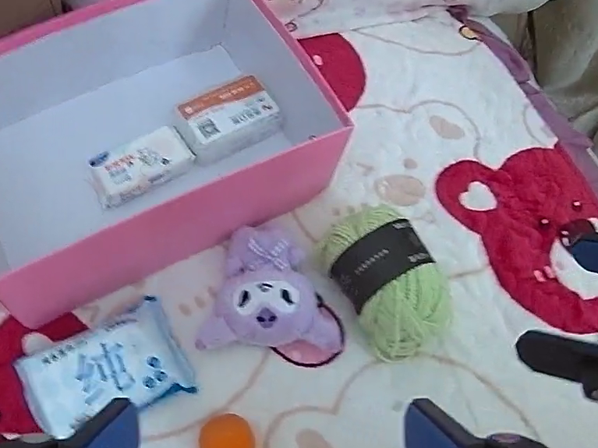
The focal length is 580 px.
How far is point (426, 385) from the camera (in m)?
0.46
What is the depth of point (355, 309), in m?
0.46
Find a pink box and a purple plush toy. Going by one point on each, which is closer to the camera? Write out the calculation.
Pink box: pixel (41, 100), depth ≈ 50.6 cm
Purple plush toy: pixel (267, 304), depth ≈ 44.2 cm
Comparison: 44.2 < 50.6
Closer: purple plush toy
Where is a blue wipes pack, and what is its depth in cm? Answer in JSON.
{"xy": [132, 357], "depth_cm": 43.0}
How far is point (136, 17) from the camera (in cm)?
47.6
